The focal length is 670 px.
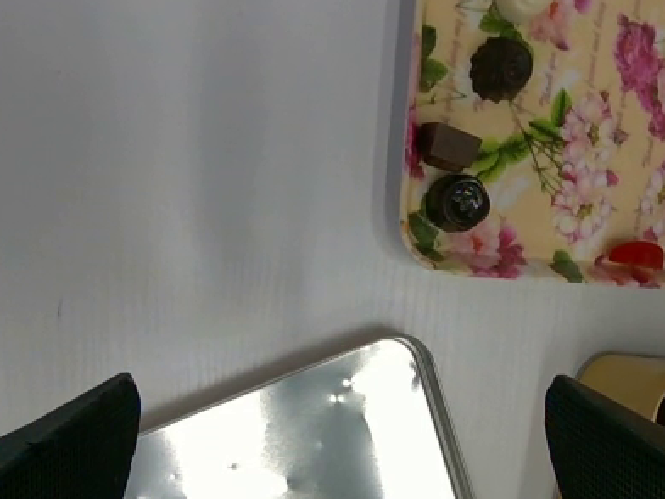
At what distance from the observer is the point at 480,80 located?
317 mm

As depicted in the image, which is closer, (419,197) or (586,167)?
(419,197)

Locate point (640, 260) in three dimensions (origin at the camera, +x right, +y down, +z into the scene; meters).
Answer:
(0.161, 0.006, 0.343)

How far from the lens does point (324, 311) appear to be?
1.008 ft

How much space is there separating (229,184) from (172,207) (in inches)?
1.04

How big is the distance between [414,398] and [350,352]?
42mm

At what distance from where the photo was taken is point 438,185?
311 mm

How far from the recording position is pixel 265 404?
0.299 meters

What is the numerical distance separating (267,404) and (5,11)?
18.9 centimetres

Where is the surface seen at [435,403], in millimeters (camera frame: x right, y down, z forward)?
(51, 76, 323)

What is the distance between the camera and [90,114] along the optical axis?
0.274 metres

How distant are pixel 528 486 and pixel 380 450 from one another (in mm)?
92

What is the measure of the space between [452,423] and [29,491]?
259mm

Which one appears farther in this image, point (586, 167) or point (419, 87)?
point (586, 167)

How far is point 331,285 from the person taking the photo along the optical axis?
307 mm

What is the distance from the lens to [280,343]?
0.302m

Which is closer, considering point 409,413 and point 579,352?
point 409,413

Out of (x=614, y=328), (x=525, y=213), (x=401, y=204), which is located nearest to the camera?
(x=401, y=204)

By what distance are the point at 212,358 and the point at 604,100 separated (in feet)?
0.759

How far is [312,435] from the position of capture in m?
0.307

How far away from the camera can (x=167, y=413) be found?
289mm

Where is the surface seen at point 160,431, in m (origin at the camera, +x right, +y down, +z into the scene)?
(-0.075, 0.080, 0.287)

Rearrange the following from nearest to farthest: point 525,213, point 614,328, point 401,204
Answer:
point 401,204
point 525,213
point 614,328
